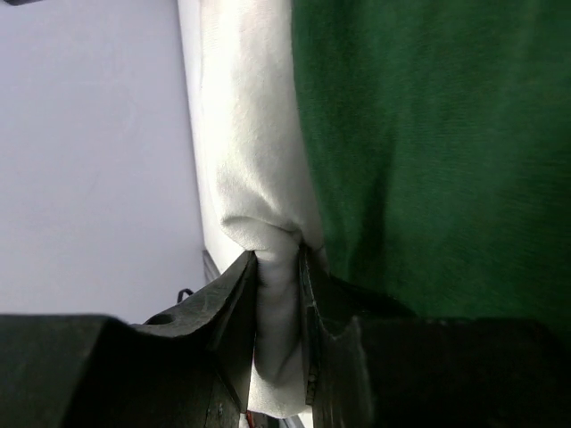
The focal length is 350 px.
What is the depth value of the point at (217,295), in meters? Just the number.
0.091
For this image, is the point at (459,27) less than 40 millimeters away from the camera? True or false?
False.
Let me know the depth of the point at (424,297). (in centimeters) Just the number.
9.6
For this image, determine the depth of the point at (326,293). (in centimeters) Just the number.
9.3
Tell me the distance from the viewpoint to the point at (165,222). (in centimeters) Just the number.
61.9
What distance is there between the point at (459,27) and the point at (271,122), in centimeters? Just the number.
6.3
